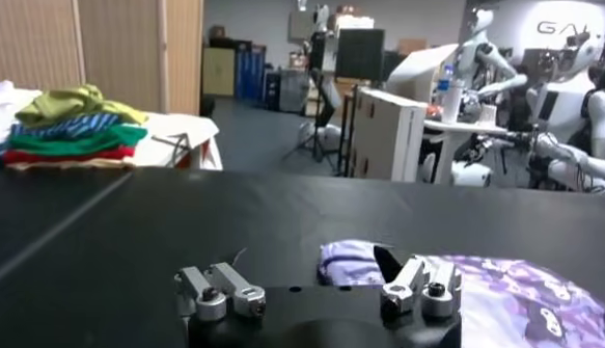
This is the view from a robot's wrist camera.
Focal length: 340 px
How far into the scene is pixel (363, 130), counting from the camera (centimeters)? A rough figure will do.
Approx. 190 cm.
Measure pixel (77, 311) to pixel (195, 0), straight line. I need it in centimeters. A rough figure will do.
Approx. 247 cm.
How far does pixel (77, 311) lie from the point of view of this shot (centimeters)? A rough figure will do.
Approx. 33 cm.
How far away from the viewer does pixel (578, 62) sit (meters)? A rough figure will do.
Approx. 1.82 m.
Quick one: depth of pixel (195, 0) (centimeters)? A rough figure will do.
Approx. 234 cm.
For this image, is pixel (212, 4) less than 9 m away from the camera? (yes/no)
Yes.
